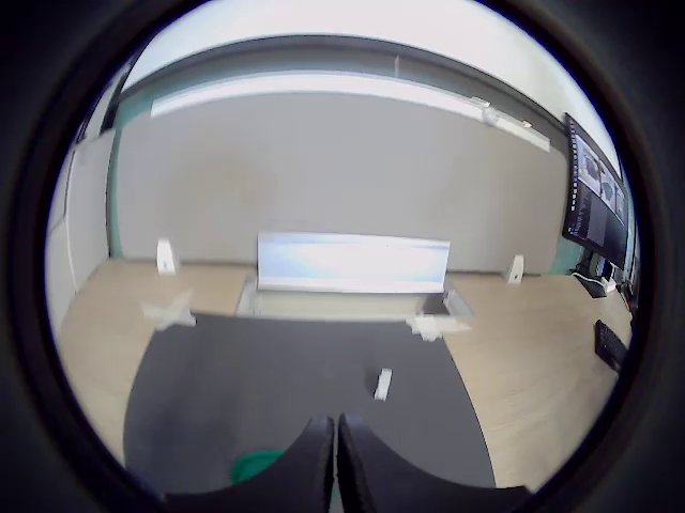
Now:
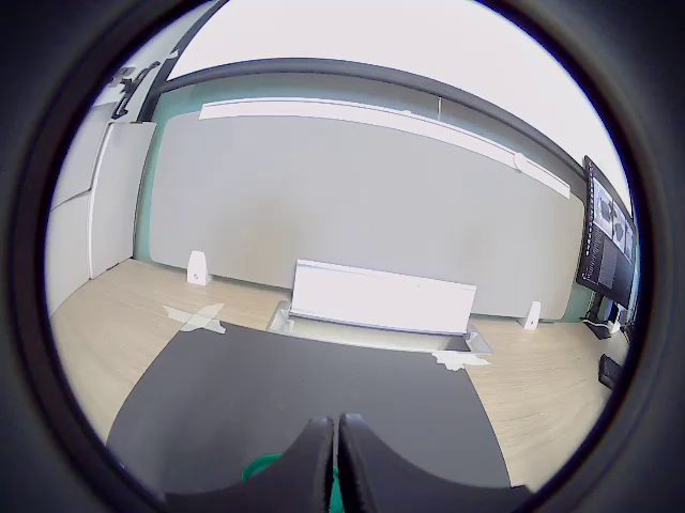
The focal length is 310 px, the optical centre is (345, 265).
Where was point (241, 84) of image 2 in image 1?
[192, 72]
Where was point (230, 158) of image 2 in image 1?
[184, 145]
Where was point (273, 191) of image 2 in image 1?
[228, 169]
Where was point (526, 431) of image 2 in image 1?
[513, 411]
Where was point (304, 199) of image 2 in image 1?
[259, 172]
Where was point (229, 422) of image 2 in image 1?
[212, 423]
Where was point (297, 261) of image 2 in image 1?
[258, 233]
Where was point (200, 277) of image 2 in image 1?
[169, 264]
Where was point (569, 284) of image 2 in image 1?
[555, 238]
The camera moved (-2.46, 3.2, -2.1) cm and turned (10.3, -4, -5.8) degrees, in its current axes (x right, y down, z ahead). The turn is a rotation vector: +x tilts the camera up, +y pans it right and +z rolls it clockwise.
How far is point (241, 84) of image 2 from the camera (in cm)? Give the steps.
In image 1: (192, 72)
Lens distortion: too large to triangulate
Estimated depth ~ 45.5 cm
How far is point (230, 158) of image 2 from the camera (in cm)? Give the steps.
In image 1: (184, 145)
Lens distortion: too large to triangulate
Estimated depth ~ 45.7 cm
